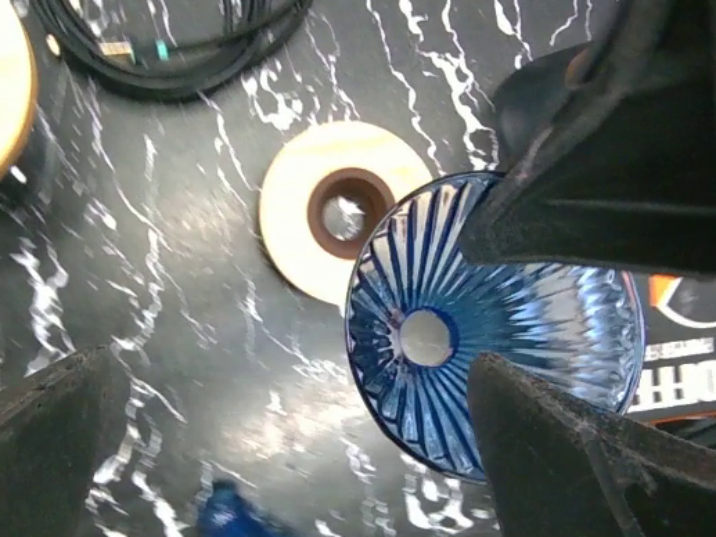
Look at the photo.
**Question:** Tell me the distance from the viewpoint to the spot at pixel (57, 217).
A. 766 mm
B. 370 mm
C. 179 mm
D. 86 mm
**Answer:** B. 370 mm

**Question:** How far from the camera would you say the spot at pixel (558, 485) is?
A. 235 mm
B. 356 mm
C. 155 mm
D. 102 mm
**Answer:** D. 102 mm

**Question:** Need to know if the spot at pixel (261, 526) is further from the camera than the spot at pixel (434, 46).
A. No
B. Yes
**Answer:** A. No

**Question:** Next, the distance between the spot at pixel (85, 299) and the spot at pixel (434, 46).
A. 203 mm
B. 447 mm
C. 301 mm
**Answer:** C. 301 mm

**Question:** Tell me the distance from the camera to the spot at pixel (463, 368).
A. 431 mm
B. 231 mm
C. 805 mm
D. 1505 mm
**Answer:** B. 231 mm

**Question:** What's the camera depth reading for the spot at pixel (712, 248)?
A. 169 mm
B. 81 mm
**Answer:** A. 169 mm

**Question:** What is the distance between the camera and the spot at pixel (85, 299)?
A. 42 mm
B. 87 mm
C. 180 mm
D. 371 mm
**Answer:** D. 371 mm

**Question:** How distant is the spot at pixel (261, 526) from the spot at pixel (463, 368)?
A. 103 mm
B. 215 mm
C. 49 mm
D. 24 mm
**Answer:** B. 215 mm

